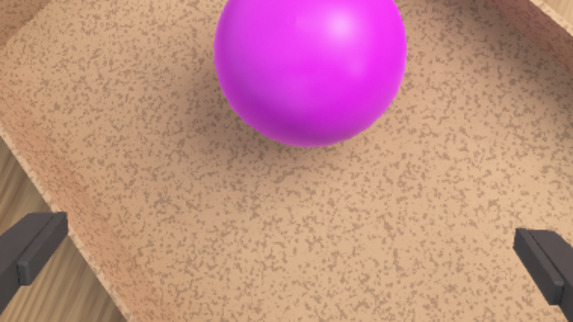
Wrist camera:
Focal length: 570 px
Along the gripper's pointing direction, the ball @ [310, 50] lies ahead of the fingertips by 0.055 m.
